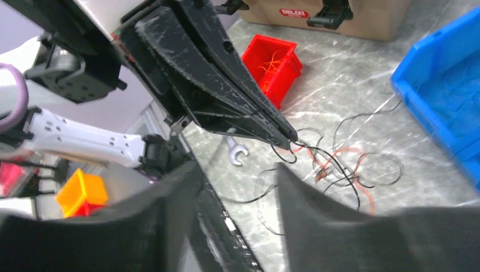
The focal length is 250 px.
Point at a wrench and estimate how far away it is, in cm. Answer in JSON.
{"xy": [235, 148], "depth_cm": 59.2}
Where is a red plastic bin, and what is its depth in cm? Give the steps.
Pixel: (272, 62)
Opposite edges: (245, 51), (294, 80)
Span in pixels = sqrt((294 - 245)^2 + (80 - 51)^2) = 57 px
Physical span ≈ 13.3 cm
Depth = focal length * physical span / span in pixels = 250 * 13.3 / 57 = 58.3 cm
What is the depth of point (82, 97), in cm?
27.3
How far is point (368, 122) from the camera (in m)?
0.461
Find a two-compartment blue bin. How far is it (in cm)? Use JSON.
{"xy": [435, 77], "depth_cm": 42.3}
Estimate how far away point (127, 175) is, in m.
0.778
